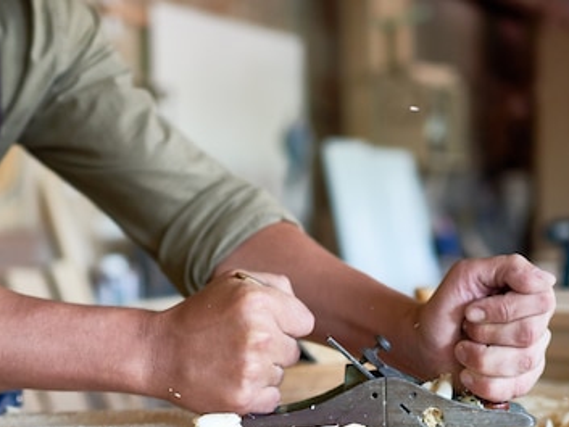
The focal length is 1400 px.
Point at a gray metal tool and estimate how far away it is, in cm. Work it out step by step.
Position in the image: (387, 405)
Opposite edges: (242, 418), (532, 418)
Apparent span = 532 - 242 = 290 px
Actual span ≈ 23.3 cm
Depth = focal length * actual span / apparent span = 1400 * 23.3 / 290 = 112.5 cm
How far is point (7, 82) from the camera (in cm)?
137.3
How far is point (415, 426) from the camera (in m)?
1.121
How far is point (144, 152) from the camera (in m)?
1.401
